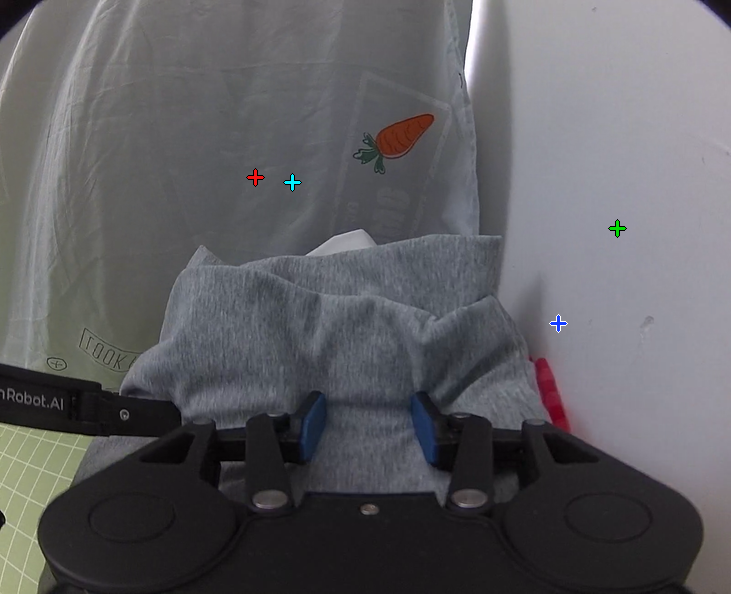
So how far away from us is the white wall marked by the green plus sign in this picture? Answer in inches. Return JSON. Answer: {"value_in": 4.7}
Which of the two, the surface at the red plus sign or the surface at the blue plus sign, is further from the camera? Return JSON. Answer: {"value": "surface at the red plus sign"}
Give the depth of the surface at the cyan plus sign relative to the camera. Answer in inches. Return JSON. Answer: {"value_in": 8.5}
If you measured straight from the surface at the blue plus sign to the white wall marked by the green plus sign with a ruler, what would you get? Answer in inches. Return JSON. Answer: {"value_in": 2.6}
